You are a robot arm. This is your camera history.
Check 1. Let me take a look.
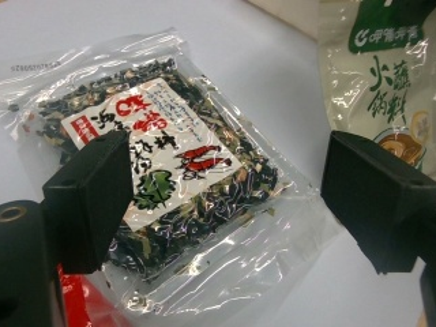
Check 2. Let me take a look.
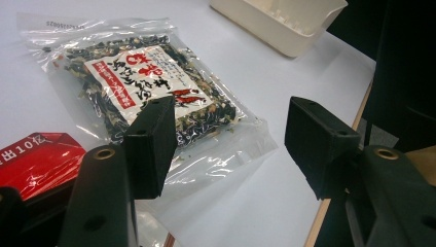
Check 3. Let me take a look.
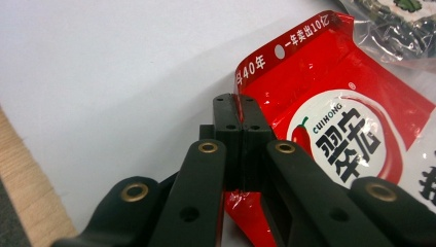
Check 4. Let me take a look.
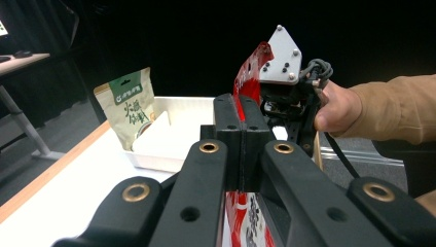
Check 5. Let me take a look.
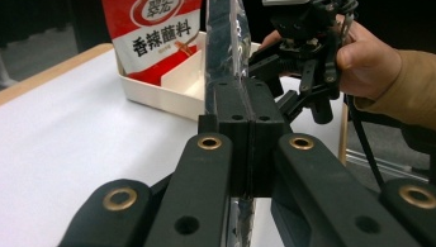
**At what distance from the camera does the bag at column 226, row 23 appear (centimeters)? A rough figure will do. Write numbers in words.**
Thirteen centimetres.

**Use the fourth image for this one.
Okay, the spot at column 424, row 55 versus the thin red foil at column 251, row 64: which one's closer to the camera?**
The thin red foil at column 251, row 64.

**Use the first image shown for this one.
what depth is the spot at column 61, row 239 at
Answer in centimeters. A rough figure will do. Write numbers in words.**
Seven centimetres.

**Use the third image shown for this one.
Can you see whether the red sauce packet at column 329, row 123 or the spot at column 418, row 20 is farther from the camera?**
The spot at column 418, row 20.

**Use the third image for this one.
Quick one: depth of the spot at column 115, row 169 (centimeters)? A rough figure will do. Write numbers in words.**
Ten centimetres.

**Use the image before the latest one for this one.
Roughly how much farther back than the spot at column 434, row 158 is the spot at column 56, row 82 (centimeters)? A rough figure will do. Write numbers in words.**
One hundred eighty-one centimetres.

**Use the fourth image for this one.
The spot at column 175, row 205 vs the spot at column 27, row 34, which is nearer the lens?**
The spot at column 175, row 205.

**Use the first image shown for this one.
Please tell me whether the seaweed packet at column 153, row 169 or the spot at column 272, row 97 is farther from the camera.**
The spot at column 272, row 97.

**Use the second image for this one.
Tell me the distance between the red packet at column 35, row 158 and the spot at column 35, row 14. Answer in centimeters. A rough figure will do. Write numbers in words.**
Twenty-three centimetres.

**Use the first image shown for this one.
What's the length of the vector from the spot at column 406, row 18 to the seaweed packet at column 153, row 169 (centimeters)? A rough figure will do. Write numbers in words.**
Twenty-two centimetres.

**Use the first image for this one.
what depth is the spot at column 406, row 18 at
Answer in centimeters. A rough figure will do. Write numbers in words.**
Twenty-two centimetres.

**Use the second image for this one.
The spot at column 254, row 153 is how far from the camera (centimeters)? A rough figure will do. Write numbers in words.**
Twenty-four centimetres.

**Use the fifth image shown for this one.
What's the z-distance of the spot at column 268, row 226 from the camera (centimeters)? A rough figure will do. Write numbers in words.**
Thirty centimetres.

